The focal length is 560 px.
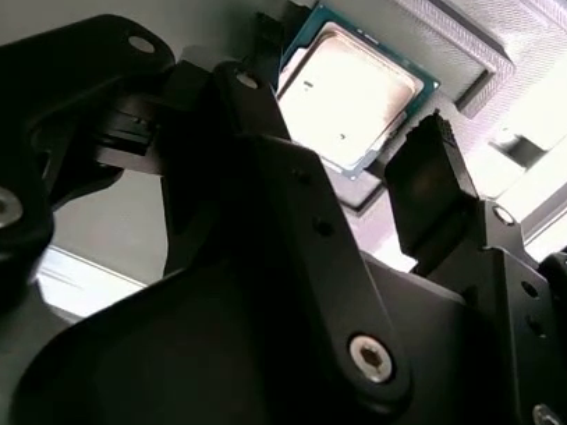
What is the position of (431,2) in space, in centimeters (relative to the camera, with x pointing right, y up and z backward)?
(3.5, 5.0, -12.8)

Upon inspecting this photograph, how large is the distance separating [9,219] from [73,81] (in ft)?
0.109

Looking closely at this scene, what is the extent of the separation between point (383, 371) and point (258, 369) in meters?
0.016

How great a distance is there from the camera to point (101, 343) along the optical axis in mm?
64

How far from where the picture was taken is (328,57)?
0.133m

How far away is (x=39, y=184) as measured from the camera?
0.239 feet

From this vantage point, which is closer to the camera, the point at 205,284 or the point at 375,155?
the point at 205,284

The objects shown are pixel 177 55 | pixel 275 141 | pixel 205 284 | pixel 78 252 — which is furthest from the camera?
pixel 78 252

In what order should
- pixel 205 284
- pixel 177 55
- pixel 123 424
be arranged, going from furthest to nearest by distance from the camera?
1. pixel 177 55
2. pixel 205 284
3. pixel 123 424

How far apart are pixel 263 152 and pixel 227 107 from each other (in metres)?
0.017

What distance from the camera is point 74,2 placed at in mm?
140

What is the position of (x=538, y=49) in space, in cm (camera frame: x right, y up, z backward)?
(6.8, 4.4, -14.3)

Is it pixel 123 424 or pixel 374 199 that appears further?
pixel 374 199

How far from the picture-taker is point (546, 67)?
0.490 feet

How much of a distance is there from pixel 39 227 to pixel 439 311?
63 millimetres

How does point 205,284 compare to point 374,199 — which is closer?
point 205,284

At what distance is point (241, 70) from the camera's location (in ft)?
0.393

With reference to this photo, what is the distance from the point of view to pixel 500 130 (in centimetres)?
16.6

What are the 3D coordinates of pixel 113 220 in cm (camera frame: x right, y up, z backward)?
(-5.6, -0.3, -18.5)

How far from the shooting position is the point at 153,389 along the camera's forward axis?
6.2cm

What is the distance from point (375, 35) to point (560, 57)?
57 millimetres

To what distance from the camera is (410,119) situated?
14.7cm

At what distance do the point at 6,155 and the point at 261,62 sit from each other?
0.081 meters
